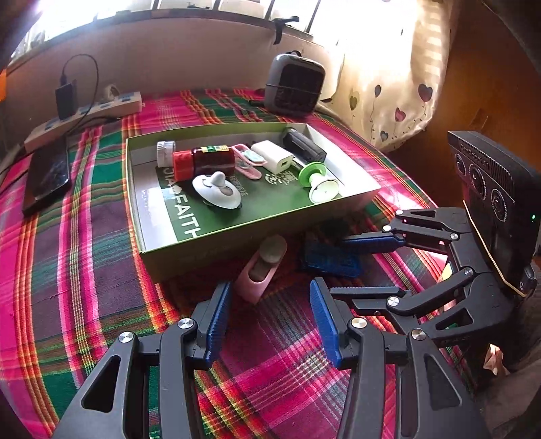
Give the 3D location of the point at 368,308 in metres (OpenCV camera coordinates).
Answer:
(0.062, 0.050, 0.115)

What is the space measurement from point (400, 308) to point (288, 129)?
248 millimetres

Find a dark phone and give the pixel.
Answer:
(47, 179)

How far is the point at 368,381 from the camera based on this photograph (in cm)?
4.6

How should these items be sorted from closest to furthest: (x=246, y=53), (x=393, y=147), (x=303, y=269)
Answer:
(x=303, y=269) < (x=246, y=53) < (x=393, y=147)

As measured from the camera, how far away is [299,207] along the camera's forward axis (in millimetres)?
202

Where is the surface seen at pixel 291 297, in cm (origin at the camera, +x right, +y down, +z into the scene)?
(1.5, 4.9, 14.3)

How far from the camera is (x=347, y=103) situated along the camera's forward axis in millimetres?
561

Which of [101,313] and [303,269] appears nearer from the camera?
[101,313]

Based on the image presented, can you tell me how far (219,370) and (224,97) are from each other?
1.578 ft

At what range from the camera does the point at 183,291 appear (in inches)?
4.87

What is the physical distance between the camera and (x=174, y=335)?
6.7cm

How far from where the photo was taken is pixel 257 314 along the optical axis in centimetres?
12.9

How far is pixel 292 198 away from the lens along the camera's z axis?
209mm

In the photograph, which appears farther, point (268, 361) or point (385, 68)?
point (385, 68)

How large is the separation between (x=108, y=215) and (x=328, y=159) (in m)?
0.265

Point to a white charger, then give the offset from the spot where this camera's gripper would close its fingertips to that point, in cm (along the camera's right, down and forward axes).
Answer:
(272,157), offset (0.3, -11.1, 8.2)

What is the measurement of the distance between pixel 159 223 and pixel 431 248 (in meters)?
0.224

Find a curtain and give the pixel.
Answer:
[389, 68]

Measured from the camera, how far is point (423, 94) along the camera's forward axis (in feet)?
1.444

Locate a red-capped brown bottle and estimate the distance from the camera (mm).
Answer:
(206, 160), 171 mm

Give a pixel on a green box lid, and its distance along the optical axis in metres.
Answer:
(216, 244), 0.122 metres

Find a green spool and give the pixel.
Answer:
[316,181]
